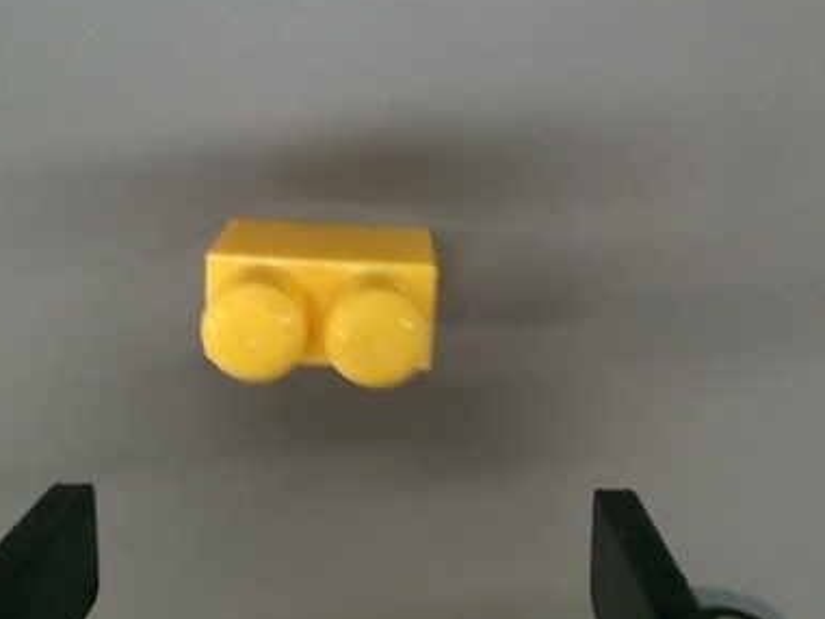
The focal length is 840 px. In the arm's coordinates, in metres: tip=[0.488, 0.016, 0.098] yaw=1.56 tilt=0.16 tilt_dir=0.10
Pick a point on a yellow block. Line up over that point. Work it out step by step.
Yellow block: at (299, 293)
Where the gripper would land: (357, 372)
Offset right in the image ≈ -0.015 m
Offset up in the image ≈ 0.018 m
Image right, in the arm's axes = (cos(yaw), sin(yaw)) = (cos(1.56), sin(1.56)) = (0.011, 1.000)
Image up, in the arm's axes = (-sin(yaw), cos(yaw)) = (-1.000, 0.011)
Move = offset right * image right + offset up * image up = -0.015 * (0.011, 1.000) + 0.018 * (-1.000, 0.011) = (-0.018, -0.015) m
Goal = tip + move = (0.488, 0.016) + (-0.018, -0.015) = (0.470, 0.001) m
Distance to move = sqrt((-0.018)^2 + (-0.015)^2) = 0.023 m
Already lined up (within 0.02 m)? 0.023 >= 0.02, so no
